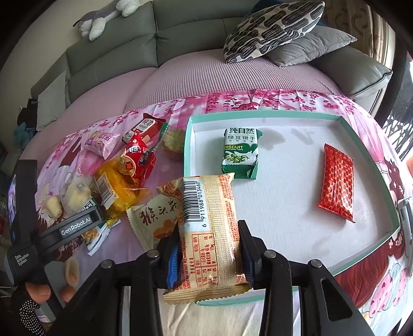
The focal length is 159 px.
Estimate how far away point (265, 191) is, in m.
0.178
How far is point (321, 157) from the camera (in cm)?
19.5
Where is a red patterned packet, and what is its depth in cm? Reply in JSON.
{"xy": [337, 183], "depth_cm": 15.7}
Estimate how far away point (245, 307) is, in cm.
12.0
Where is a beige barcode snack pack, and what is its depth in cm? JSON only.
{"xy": [206, 227], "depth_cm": 9.0}
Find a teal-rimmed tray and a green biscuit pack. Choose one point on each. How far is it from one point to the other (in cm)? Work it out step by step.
Teal-rimmed tray: at (186, 144), depth ~ 19.2 cm
Green biscuit pack: at (239, 152), depth ~ 17.6 cm
Offset across the image ~ 6.4 cm
Depth offset = 19.2 - 17.6 = 1.6 cm
Total distance = sqrt(offset across the image**2 + depth offset**2) = sqrt(6.4**2 + 1.6**2) = 6.6 cm
